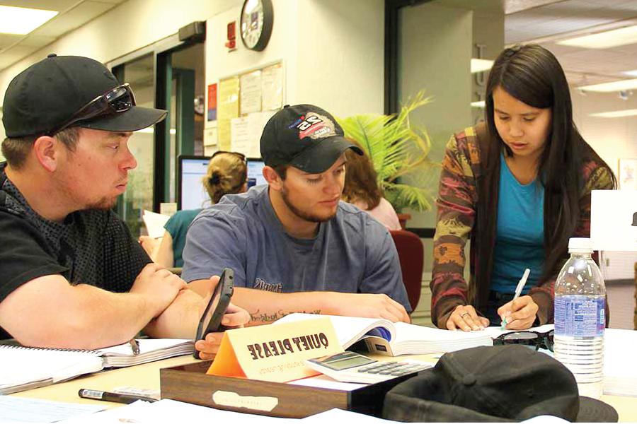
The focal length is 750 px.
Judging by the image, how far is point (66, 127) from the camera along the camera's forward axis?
5.07 ft

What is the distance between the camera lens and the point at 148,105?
7027mm

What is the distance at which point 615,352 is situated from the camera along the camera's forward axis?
1323 millimetres

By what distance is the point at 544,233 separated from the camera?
6.17ft

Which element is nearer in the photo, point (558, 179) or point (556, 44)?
point (558, 179)

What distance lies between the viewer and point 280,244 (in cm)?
189

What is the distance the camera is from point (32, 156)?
1.56 metres

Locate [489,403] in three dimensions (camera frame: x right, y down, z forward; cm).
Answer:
(18, 20, 80)

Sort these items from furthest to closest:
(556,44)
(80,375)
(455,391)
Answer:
1. (556,44)
2. (80,375)
3. (455,391)

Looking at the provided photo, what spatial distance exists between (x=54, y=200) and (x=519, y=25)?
10.9 ft

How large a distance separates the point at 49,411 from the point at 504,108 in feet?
4.29

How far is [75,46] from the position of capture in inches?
314

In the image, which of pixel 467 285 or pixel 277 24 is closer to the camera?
pixel 467 285

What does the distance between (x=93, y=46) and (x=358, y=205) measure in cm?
496

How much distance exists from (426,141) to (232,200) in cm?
271

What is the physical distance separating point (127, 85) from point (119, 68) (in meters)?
5.76

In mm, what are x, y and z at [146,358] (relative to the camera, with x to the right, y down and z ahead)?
(-306, 262, 1338)

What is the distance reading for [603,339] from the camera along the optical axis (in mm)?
1091

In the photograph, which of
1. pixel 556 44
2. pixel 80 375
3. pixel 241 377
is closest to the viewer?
pixel 241 377

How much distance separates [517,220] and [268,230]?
2.09 feet

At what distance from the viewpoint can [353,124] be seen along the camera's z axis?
13.8 feet

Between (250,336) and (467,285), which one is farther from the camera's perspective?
(467,285)

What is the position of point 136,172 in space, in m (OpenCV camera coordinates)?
(-1.72, -0.38, 7.09)
